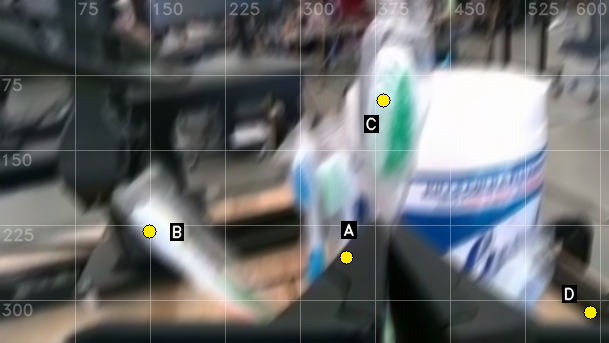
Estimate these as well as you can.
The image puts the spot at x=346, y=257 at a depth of 3 inches.
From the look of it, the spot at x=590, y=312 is 12 inches from the camera.
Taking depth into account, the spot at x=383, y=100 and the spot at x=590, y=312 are 13 inches apart.
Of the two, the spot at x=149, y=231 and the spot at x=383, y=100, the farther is the spot at x=149, y=231.
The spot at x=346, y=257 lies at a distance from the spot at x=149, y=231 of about 6 inches.
